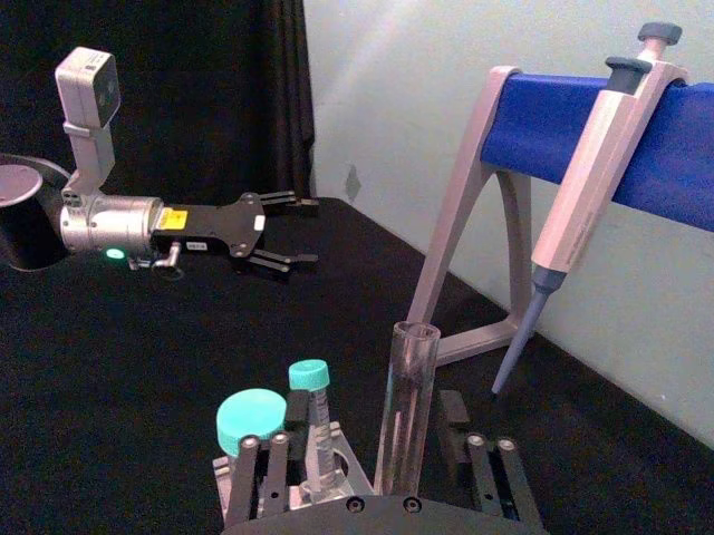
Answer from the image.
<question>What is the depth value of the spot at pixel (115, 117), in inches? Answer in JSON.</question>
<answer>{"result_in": 33.0}</answer>
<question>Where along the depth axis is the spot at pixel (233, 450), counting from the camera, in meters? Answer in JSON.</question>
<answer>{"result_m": 0.199}</answer>
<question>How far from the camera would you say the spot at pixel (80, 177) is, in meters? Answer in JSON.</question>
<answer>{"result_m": 0.356}</answer>
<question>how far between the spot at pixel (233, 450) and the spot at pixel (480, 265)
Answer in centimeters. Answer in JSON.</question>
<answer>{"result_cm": 43.9}</answer>
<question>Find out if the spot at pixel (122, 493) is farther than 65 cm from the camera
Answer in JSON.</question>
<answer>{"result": false}</answer>
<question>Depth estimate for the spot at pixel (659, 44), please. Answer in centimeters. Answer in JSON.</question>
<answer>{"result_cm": 22.1}</answer>
